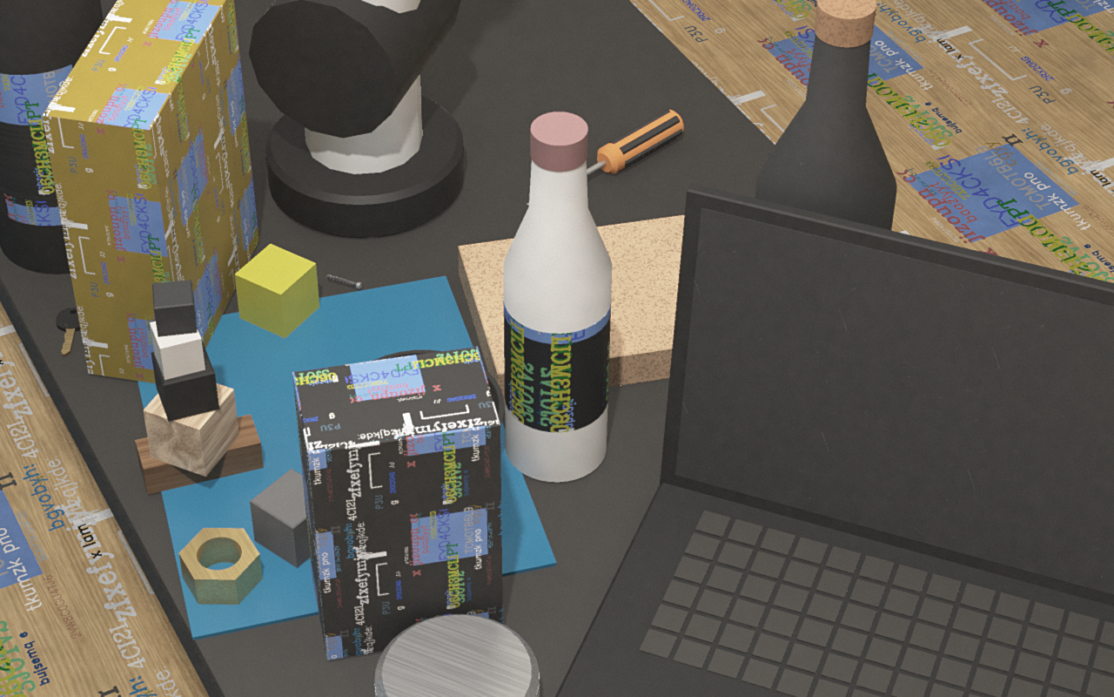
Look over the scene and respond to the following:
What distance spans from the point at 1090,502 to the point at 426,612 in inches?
14.07

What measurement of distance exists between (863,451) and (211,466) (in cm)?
36.9

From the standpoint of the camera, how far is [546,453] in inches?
50.19

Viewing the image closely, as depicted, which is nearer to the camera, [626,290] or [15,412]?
[626,290]

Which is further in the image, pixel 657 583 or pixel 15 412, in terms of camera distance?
pixel 15 412

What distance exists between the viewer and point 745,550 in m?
1.236

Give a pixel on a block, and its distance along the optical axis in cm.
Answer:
[282, 518], 122.0 cm

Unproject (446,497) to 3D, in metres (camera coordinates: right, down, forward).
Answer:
(-0.056, 0.076, 1.125)

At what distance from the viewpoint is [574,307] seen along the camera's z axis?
3.946ft

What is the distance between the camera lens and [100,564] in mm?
2097

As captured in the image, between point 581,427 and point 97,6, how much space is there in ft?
1.292

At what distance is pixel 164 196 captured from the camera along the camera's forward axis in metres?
1.257

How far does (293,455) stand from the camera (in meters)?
1.304

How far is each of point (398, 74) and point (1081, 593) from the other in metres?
0.516

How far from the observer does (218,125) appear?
1.334 meters

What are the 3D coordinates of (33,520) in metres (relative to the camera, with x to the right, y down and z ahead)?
(-0.505, 0.166, 2.139)

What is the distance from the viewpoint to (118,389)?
4.428ft

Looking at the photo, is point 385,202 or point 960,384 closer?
point 960,384
